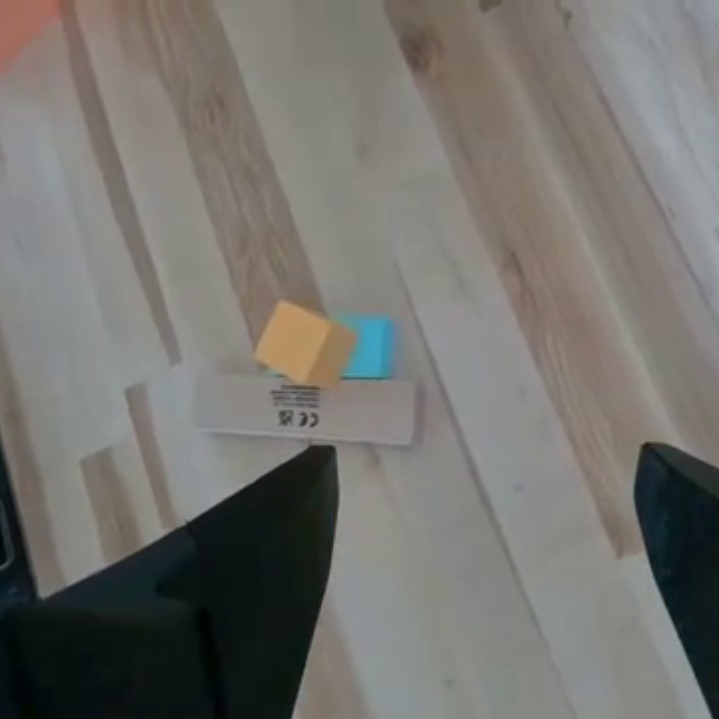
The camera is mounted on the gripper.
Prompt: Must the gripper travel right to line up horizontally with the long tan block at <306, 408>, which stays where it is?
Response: No.

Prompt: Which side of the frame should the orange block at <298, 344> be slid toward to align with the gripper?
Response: right

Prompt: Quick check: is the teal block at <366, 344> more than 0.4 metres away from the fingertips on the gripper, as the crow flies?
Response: No.

